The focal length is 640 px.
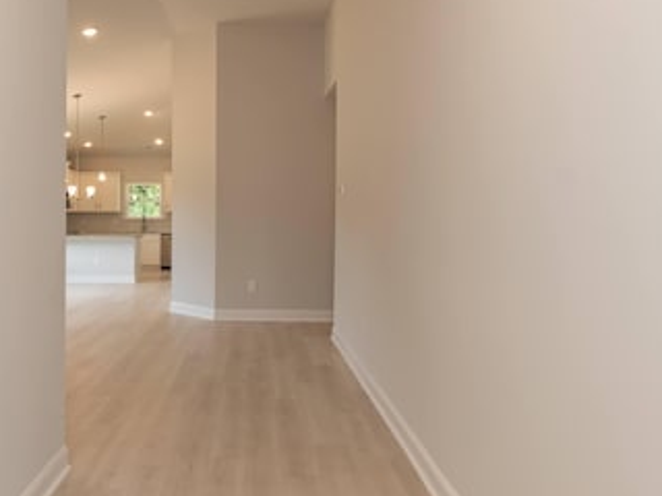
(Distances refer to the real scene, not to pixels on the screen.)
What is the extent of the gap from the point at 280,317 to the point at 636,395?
5.95 m

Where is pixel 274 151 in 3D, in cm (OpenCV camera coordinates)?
(-67, -109, 718)

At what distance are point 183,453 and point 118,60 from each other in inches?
265

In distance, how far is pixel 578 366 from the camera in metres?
1.68

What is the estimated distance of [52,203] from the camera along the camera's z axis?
2.67 m

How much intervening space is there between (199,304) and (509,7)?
19.2ft

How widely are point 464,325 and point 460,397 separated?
286 millimetres

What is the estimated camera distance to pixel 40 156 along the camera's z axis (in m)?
2.49

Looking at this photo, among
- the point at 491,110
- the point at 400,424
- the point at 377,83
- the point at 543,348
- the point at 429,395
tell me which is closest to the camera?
the point at 543,348

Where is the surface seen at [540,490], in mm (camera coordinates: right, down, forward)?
(560, 664, 1880)

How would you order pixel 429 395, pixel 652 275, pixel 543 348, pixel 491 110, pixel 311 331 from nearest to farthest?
pixel 652 275 → pixel 543 348 → pixel 491 110 → pixel 429 395 → pixel 311 331

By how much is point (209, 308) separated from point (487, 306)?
5334 mm

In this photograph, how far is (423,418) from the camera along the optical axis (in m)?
3.08

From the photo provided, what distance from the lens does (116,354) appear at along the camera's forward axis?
537 centimetres

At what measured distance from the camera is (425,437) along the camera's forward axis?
119 inches

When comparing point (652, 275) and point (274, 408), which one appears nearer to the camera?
point (652, 275)

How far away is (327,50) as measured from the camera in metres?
6.80

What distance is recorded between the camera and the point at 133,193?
1555 centimetres

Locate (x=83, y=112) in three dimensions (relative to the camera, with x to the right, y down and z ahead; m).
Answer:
(-4.56, -2.49, 11.18)

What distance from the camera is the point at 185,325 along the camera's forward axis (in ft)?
22.4

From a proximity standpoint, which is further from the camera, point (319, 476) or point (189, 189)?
point (189, 189)

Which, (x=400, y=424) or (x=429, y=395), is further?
(x=400, y=424)

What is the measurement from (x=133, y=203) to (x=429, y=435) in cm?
1386
